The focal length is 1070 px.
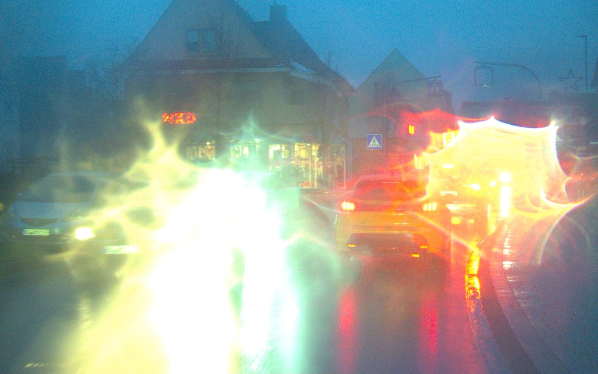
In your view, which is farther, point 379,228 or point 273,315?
point 379,228

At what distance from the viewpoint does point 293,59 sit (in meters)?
60.2

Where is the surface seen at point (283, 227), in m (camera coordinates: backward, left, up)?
(-33.51, 0.41, -1.39)

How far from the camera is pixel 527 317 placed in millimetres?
10870

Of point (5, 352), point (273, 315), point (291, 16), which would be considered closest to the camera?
point (5, 352)

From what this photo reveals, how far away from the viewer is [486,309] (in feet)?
38.3

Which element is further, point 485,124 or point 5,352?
point 485,124

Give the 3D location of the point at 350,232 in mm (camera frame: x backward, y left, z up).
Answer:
(-15848, -800, -723)

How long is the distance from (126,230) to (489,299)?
18.0ft

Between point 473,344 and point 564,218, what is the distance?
37200 mm

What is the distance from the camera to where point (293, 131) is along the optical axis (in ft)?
198

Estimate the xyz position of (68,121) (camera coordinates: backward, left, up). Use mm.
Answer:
(-30064, 6445, 1725)

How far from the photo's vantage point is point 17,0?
55.6 ft

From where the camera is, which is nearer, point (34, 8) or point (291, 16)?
point (34, 8)

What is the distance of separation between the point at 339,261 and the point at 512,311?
178 inches

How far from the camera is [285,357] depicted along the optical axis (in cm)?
863

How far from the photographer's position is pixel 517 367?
826cm

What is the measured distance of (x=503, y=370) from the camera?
8.40 meters

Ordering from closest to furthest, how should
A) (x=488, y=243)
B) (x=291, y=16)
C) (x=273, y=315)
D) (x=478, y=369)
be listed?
(x=478, y=369)
(x=273, y=315)
(x=488, y=243)
(x=291, y=16)

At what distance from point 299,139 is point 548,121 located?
17960mm

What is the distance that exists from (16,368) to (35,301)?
11380 millimetres

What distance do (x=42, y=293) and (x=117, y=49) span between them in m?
22.8

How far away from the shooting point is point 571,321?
10371 millimetres
